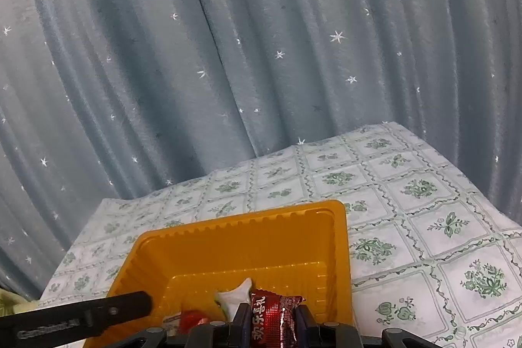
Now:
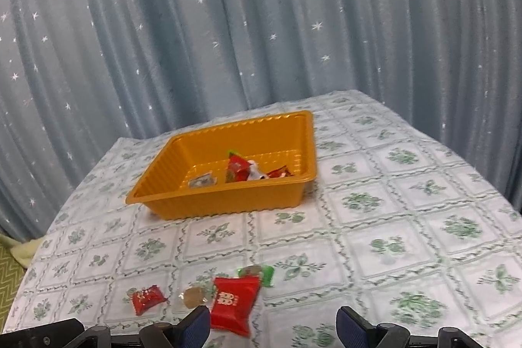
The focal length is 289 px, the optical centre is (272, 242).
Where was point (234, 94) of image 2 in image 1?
[235, 138]
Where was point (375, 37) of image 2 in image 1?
[412, 47]
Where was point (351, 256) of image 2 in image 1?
out of view
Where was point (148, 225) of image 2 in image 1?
out of view
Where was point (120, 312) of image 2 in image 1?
out of view
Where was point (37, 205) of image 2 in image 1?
[35, 262]
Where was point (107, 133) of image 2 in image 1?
[92, 191]
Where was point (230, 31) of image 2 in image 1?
[220, 54]
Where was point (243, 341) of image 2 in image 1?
out of view
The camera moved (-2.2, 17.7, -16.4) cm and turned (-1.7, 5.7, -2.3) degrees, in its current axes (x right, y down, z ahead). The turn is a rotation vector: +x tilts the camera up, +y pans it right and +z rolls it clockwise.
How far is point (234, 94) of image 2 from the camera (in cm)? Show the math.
In image 1: (235, 138)
Lens distortion: too large to triangulate
Depth ≈ 75.0 cm
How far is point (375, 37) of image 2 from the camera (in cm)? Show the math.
In image 1: (412, 47)
Lens distortion: too large to triangulate
Depth ≈ 70.4 cm
